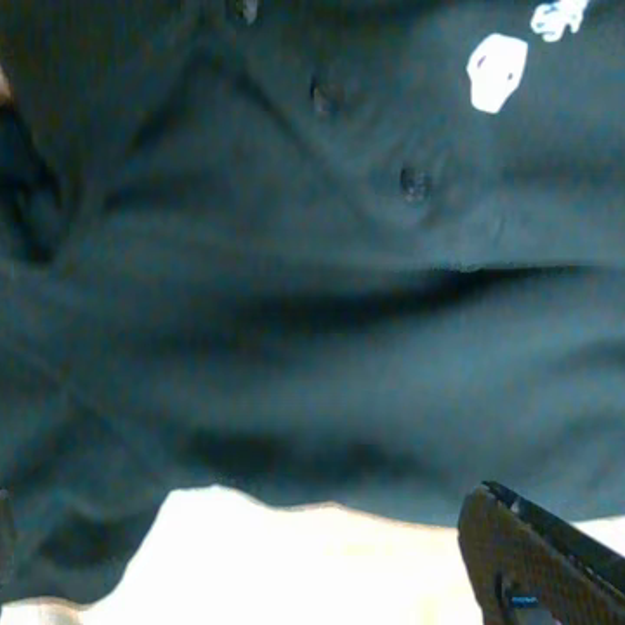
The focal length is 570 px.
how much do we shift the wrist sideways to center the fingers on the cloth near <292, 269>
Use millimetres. right: 21 mm
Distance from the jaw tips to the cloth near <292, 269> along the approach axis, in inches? 5.0 in
